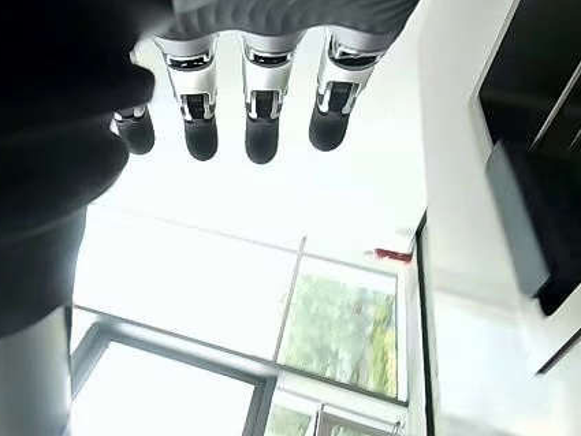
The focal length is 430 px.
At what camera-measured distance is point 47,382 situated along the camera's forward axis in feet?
0.24

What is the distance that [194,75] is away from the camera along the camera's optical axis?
0.15 m

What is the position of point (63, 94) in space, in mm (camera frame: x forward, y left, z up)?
(51, 29, 16)

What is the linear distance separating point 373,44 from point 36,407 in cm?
10.9

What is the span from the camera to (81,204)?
6.6 centimetres

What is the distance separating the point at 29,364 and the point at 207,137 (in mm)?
138

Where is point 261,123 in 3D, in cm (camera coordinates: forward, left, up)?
(17.1, 1.2, 3.8)

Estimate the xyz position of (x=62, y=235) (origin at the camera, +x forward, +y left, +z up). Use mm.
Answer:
(65, 37, -3)

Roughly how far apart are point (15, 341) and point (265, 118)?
126 millimetres

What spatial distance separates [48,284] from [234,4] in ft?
0.21

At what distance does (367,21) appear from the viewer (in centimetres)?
9.7

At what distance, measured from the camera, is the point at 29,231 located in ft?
0.19

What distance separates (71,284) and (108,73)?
38 mm

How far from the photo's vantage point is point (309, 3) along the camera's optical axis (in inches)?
3.51

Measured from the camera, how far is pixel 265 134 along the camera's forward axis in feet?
0.58

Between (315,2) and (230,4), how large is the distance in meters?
0.02

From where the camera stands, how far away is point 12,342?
0.06 m

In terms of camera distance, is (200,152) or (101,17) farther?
(200,152)

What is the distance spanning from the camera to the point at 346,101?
16.4cm

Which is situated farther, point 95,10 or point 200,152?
point 200,152
